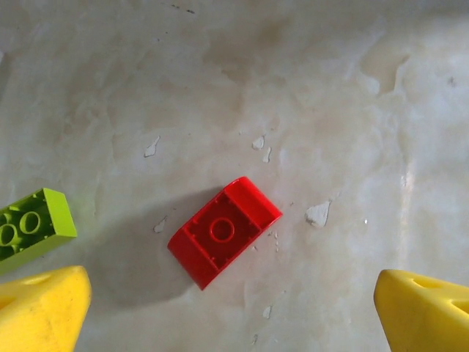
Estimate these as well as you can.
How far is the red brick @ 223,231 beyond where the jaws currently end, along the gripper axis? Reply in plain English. Roughly 5.7 centimetres.
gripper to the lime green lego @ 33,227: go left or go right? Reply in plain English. Pretty sure it's left.
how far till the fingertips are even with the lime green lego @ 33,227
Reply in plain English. 7.1 centimetres more.
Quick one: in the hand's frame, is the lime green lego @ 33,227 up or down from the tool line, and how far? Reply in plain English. Move the gripper 3.0 centimetres down.
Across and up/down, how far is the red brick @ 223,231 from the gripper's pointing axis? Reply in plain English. It's 0.4 centimetres left and 2.1 centimetres down in the gripper's frame.
